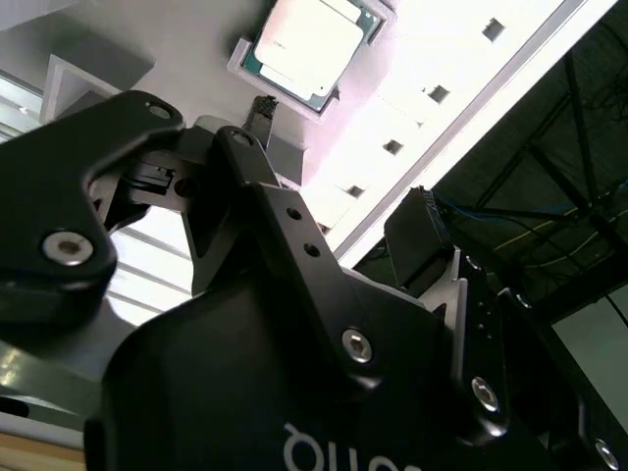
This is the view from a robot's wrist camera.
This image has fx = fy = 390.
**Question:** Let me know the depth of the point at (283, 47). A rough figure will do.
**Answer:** approximately 7 inches

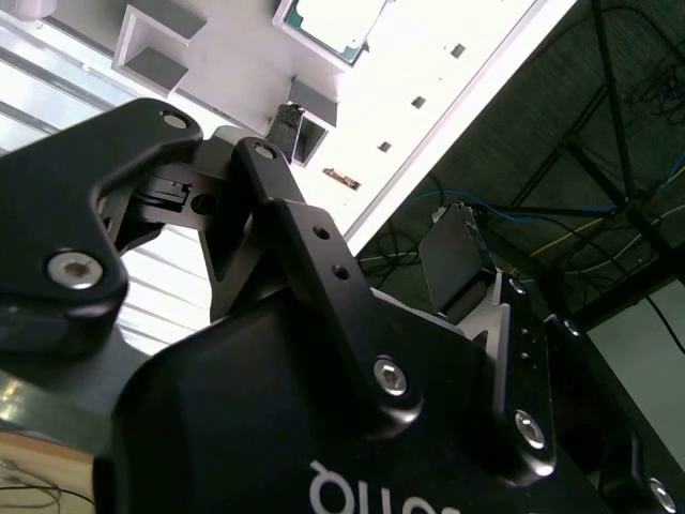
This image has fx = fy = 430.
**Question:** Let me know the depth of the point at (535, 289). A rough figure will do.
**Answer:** approximately 59 inches

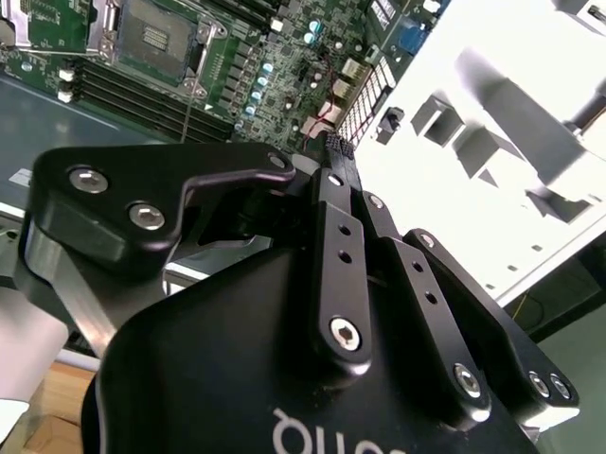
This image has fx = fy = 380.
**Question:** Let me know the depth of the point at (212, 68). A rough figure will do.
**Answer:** approximately 12 inches

